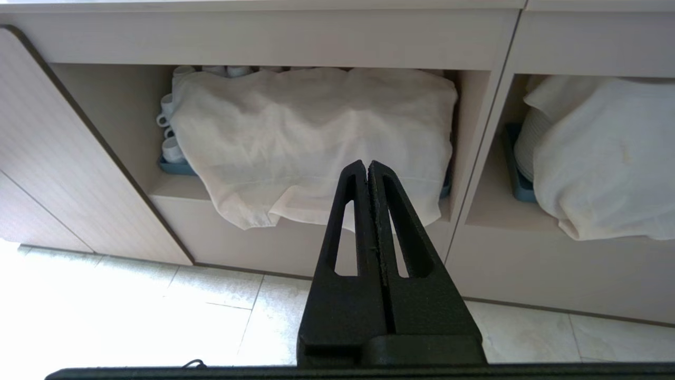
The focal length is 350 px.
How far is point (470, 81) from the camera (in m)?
0.663
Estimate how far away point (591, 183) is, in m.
0.721
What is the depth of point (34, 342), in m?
1.118
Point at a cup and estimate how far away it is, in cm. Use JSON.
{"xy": [162, 117], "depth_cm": 95.1}
